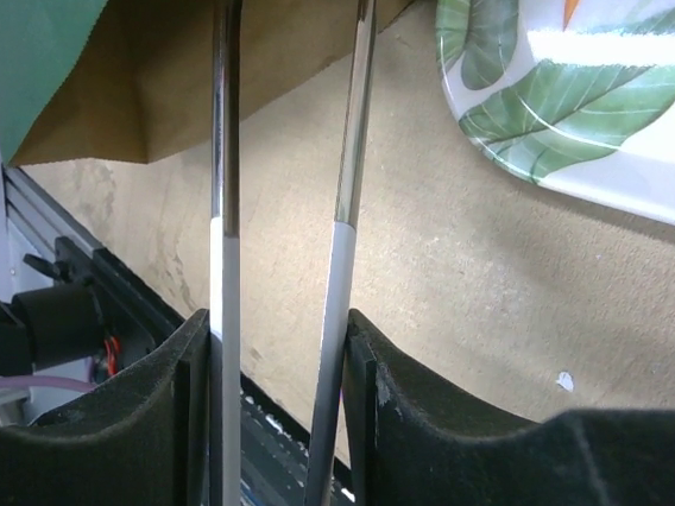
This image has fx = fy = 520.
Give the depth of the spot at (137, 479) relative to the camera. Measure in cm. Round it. 6
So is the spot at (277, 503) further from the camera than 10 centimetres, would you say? Yes
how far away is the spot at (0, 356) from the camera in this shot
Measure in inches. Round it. 13
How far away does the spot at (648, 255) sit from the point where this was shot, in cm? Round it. 14
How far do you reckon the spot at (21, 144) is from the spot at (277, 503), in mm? 224
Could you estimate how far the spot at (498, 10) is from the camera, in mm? 155
